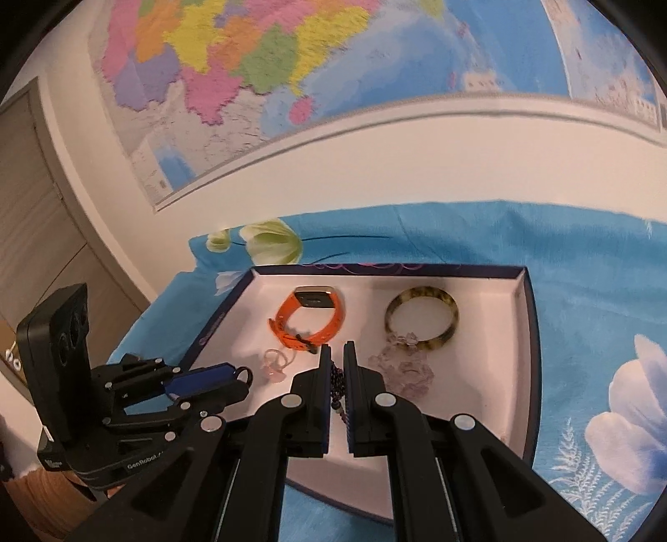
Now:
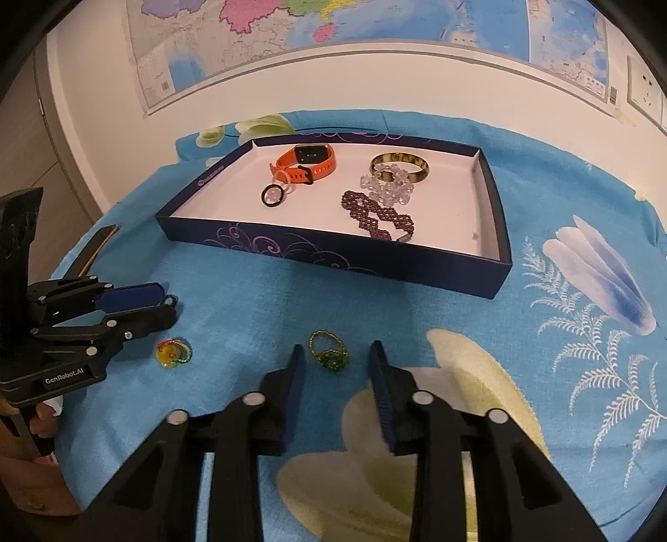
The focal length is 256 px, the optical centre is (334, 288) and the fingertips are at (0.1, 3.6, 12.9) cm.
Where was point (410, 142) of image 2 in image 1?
[433, 270]
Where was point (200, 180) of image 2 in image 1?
[201, 338]
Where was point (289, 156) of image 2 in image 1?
[290, 303]
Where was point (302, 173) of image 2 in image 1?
[302, 345]
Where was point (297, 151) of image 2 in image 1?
[297, 296]
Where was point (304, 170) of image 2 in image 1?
[303, 342]
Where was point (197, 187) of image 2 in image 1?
[199, 347]
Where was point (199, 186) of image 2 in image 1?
[201, 346]
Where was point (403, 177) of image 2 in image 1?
[422, 352]
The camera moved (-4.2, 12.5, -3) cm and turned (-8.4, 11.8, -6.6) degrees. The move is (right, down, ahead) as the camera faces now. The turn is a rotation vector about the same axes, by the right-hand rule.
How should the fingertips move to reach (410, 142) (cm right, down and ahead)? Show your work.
Same point in image 1: (433, 270)
Lens distortion: too large to triangulate
Depth by eye ≈ 24.2 cm
Right of the camera ≈ 8.4 cm
Down from the camera ≈ -16.2 cm
Offset = (right, down, depth) - fingertips = (8.4, -16.2, 24.2) - (0.1, 3.6, 12.9) = (8.3, -19.8, 11.3) cm
Between the fingers? no
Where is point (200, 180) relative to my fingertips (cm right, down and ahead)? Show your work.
Same point in image 1: (201, 338)
Lens distortion: too large to triangulate
Depth by eye ≈ 24.6 cm
Right of the camera ≈ -15.4 cm
Down from the camera ≈ -12.4 cm
Offset = (right, down, depth) - fingertips = (-15.4, -12.4, 24.6) - (0.1, 3.6, 12.9) = (-15.5, -16.0, 11.7) cm
Between the fingers? no
